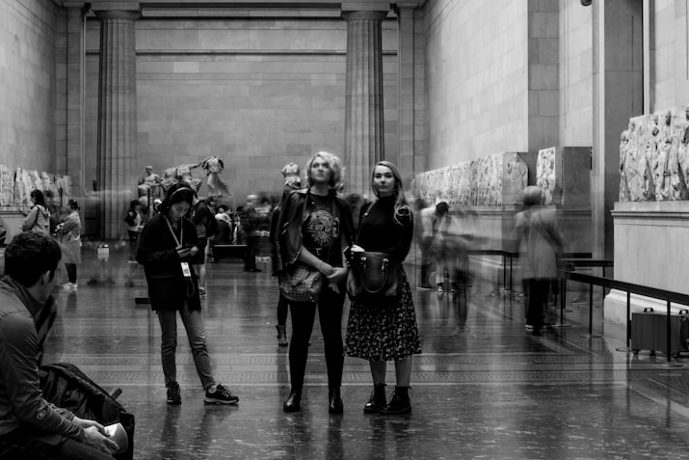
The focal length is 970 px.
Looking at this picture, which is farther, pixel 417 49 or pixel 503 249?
pixel 417 49

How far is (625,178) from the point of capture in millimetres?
11814

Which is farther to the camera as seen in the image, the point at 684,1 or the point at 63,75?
the point at 63,75

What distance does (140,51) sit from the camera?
32.9 meters

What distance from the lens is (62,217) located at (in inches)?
934

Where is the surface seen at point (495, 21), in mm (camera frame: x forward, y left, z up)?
(20592, -3194, 4401)

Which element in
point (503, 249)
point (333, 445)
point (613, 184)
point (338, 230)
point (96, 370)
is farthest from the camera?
point (503, 249)

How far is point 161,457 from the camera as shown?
535 centimetres

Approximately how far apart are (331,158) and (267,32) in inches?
1090

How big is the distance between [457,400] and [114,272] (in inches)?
536

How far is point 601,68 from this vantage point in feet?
50.4

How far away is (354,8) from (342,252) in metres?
24.1

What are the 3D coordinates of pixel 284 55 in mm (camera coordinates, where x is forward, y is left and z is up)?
(33543, 2075, 6054)

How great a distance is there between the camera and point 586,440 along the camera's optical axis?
581cm

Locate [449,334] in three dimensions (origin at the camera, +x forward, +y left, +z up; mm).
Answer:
(10603, -1137, -1128)

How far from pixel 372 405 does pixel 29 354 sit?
132 inches

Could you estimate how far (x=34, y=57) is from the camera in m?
27.2

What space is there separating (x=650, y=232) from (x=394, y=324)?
17.7 ft

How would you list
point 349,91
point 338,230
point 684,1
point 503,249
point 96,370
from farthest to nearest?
point 349,91 → point 503,249 → point 684,1 → point 96,370 → point 338,230

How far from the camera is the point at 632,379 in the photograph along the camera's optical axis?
7878mm

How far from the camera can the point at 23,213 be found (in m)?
24.5

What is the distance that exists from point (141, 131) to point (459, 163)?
43.6ft

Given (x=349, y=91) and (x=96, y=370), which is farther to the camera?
(x=349, y=91)
